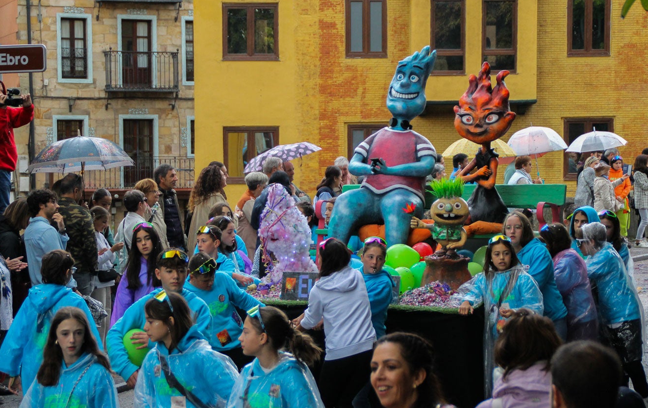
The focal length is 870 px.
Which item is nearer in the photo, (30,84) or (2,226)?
(2,226)

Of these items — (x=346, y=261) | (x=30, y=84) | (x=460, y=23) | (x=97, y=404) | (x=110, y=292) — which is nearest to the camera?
(x=97, y=404)

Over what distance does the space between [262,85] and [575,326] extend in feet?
51.3

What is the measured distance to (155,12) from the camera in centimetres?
3304

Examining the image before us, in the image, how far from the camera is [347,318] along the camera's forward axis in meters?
5.91

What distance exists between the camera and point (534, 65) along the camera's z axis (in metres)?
21.1

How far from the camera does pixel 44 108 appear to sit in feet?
105

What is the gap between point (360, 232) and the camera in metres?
8.84

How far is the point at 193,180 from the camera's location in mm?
31879

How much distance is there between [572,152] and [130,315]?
14982 mm

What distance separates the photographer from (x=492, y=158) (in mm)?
8624

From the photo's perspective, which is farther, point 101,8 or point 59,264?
point 101,8

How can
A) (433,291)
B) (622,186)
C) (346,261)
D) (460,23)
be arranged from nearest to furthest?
1. (346,261)
2. (433,291)
3. (622,186)
4. (460,23)

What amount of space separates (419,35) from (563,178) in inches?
200

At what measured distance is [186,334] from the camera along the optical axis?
16.0ft

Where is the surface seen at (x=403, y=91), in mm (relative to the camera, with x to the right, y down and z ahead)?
(817, -1153, 8882)

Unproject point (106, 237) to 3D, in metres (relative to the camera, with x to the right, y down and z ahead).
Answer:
(-2.49, 0.38, 9.91)

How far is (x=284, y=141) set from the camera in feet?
70.6

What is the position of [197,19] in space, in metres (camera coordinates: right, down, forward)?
(-3.10, -4.52, 21.32)

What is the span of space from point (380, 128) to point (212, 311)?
16.0 metres

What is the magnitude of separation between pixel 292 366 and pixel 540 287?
2.62 meters

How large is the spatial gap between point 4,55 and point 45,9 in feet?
89.6

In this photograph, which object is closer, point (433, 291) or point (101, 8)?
point (433, 291)
